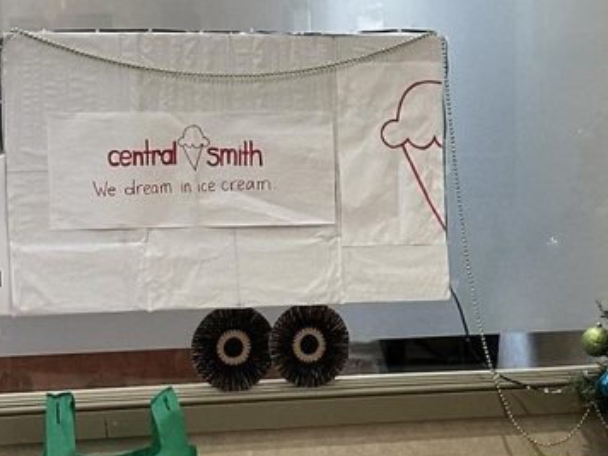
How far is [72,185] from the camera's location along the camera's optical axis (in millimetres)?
3355

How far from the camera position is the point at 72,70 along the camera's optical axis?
3.36m

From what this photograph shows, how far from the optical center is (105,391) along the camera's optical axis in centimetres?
342

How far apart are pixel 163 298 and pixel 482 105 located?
92 centimetres

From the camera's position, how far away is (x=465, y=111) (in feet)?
11.9

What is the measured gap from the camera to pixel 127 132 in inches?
133

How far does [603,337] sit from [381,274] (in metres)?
0.54

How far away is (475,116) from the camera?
3632mm

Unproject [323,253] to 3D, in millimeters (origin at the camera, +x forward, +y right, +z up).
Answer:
(3501, 46, -60)

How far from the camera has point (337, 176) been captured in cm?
352

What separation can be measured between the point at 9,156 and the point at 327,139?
737 millimetres

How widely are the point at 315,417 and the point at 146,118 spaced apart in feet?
2.60

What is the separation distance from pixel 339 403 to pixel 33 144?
922mm

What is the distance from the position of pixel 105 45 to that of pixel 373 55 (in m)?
0.63

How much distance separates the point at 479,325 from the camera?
3637 millimetres

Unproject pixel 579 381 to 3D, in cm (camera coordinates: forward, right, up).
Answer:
(356, 66, -37)

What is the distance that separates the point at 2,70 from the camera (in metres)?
3.34

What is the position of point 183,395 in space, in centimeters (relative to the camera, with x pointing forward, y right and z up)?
(342, -28, -38)
